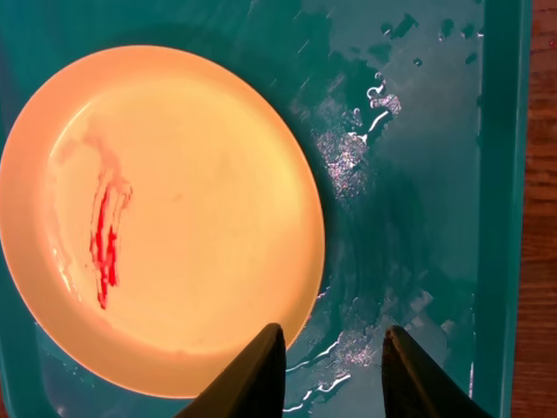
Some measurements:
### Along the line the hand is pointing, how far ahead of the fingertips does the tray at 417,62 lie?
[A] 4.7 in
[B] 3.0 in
[A] 4.7 in

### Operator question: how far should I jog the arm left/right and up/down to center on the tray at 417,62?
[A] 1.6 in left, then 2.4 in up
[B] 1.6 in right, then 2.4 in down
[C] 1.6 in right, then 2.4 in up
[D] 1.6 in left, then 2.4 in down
[C] 1.6 in right, then 2.4 in up

